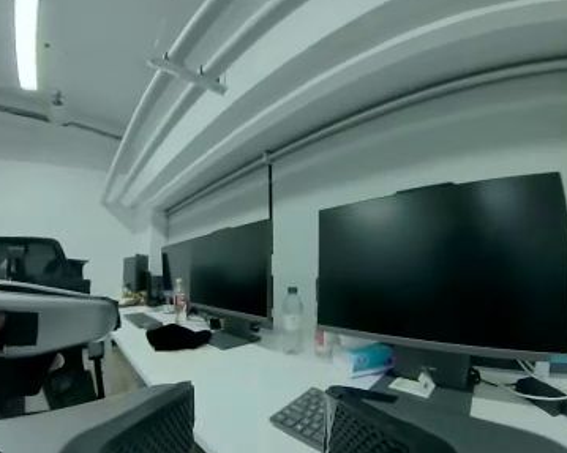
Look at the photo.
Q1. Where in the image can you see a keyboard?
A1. (307,414)

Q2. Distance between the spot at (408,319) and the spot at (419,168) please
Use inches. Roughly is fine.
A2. 28 inches

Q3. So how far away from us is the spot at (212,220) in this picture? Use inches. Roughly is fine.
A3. 76 inches

